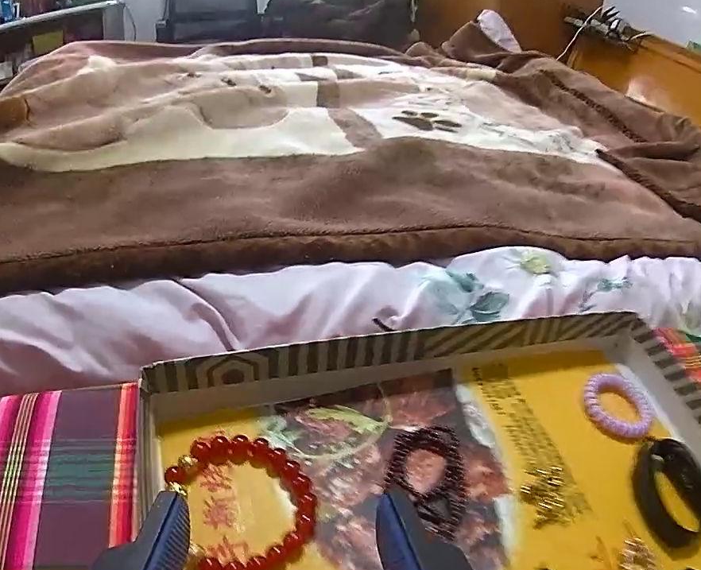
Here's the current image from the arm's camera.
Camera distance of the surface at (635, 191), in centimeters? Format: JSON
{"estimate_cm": 83.0}
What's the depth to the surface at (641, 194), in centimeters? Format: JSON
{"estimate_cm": 82.8}
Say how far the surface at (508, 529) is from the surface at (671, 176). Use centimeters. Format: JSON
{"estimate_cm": 103.4}
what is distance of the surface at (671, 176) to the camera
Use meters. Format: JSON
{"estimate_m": 0.909}
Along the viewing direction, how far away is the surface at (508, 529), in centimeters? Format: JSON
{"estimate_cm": 19.9}
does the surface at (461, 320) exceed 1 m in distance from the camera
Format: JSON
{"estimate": false}
